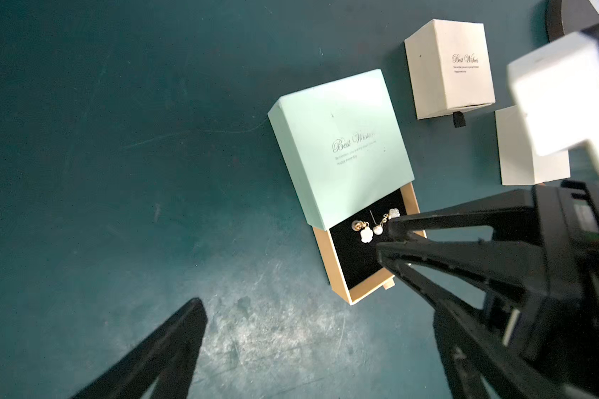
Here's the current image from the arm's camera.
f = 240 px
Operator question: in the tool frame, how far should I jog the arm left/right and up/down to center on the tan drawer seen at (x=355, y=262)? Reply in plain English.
It's 0.029 meters to the right and 0.060 meters down.
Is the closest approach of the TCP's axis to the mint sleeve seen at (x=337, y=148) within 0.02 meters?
No.
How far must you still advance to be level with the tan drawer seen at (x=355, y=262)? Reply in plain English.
Roughly 0.090 meters ahead of the tips.
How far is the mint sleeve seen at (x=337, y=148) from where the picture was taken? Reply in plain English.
Maybe 0.167 meters.
